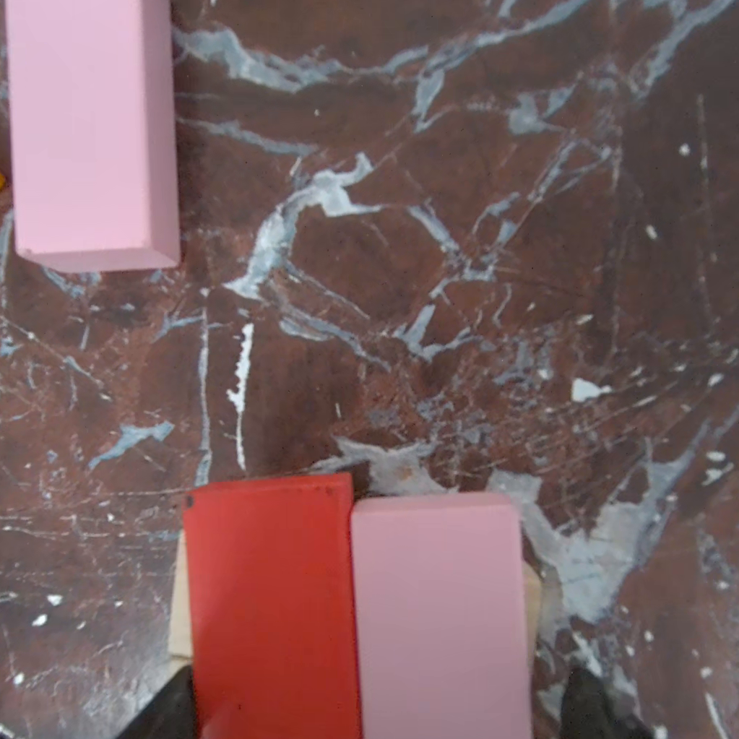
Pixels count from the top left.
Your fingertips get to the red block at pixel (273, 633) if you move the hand 0.7in left, 0.7in up and 0.1in back.
